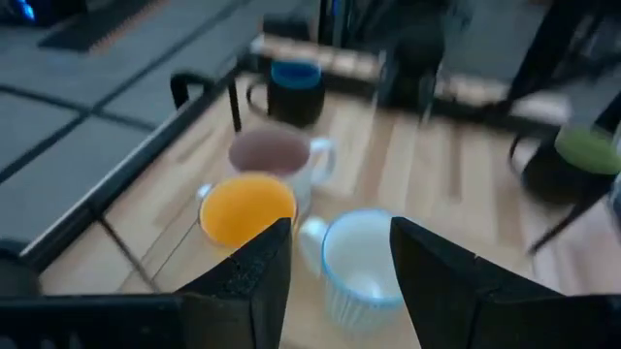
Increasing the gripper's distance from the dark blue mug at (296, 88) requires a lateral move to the right.
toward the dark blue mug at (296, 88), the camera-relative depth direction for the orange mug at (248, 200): farther
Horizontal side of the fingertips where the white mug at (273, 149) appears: left
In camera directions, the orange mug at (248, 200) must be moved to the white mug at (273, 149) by 12 millimetres to the right, 56 millimetres up and 90 millimetres forward.
